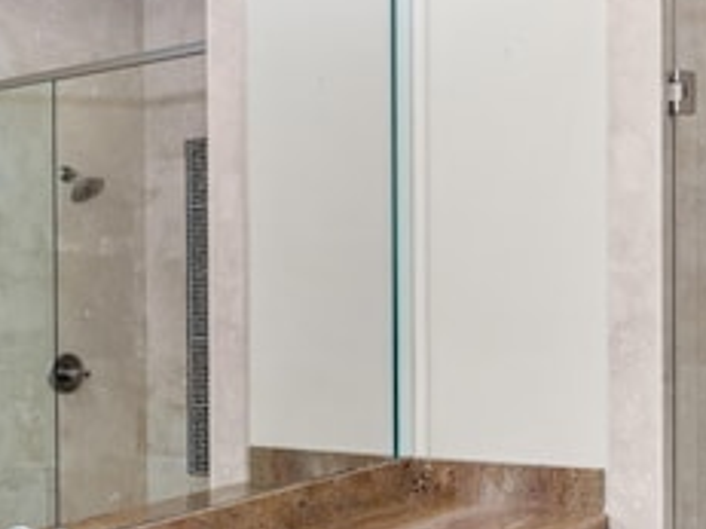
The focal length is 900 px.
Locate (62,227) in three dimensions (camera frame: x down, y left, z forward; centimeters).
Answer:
(-5, 47, 166)

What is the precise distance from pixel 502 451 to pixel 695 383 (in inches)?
19.2

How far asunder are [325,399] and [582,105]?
35.5 inches

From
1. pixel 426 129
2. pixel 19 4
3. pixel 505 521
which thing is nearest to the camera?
pixel 19 4

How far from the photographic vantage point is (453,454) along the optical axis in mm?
2177

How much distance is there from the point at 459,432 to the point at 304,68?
0.93 meters

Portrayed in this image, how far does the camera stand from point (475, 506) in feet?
6.85

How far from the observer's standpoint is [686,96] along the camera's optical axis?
198 cm

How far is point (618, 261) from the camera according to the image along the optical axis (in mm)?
1958

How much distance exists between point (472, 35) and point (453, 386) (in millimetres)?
855

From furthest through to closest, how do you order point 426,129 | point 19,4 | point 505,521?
point 426,129 → point 505,521 → point 19,4

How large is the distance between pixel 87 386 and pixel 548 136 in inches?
44.2

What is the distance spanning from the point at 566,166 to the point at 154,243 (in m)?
0.91

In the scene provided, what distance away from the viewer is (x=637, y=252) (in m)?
1.93

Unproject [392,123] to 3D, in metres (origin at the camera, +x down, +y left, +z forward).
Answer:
(-0.35, -0.12, 2.30)

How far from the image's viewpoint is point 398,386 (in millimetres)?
2248

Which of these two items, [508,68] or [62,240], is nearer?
[62,240]

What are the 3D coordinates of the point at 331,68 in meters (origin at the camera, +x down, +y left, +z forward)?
(-0.46, 0.03, 2.22)

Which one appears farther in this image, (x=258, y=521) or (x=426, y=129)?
(x=426, y=129)

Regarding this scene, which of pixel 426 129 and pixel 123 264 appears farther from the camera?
pixel 426 129

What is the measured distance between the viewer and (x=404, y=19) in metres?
2.32

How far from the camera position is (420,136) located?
2.28m

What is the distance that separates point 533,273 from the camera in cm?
209
